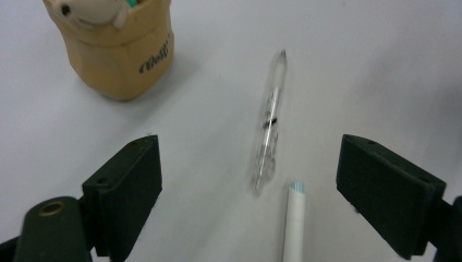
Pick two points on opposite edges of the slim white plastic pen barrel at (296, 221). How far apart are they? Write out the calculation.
Actual size ≈ 1.3 cm
Edges: (286, 221), (303, 222)
Size in pixels = √((303 - 286)² + (222 - 221)²) = 17 px
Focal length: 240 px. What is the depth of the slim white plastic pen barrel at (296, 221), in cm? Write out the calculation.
Depth = focal length × actual size / size in pixels = 240 × 1.3 / 17 = 18.4 cm
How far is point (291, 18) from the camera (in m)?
0.279
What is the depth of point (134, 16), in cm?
14.3
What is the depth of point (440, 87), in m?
0.260
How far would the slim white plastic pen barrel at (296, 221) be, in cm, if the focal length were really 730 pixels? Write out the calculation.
Depth = focal length × actual size / size in pixels = 730 × 1.3 / 17 = 55.8 cm
